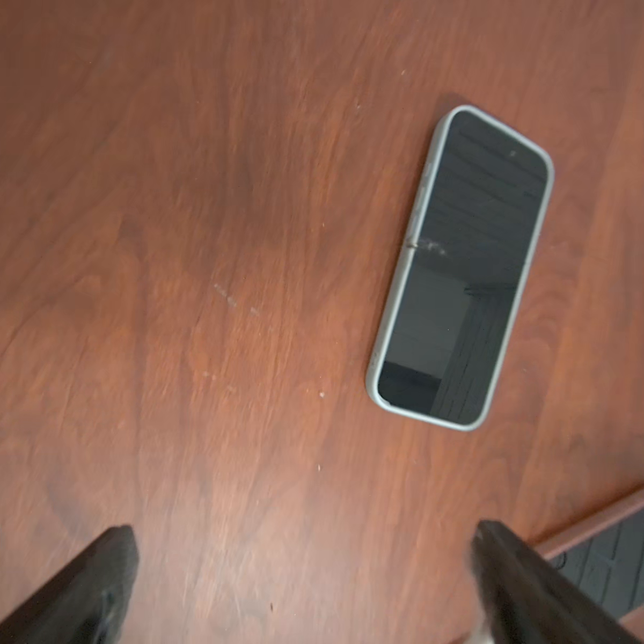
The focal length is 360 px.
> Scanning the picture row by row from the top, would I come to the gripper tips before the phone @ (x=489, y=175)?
no
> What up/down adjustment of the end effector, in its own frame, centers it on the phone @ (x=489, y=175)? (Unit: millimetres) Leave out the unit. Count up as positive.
69
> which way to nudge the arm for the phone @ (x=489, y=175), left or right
right
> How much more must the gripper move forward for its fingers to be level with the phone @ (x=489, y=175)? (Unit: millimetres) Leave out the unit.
148
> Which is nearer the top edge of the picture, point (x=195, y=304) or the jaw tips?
point (x=195, y=304)
